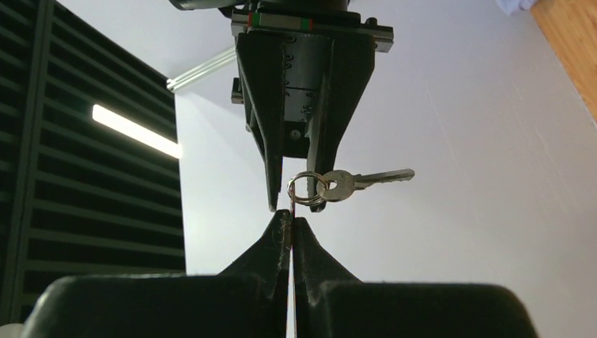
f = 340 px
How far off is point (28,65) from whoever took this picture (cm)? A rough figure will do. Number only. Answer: 230
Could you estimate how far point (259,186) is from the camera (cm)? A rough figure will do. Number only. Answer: 83
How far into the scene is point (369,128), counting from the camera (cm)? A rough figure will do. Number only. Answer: 77
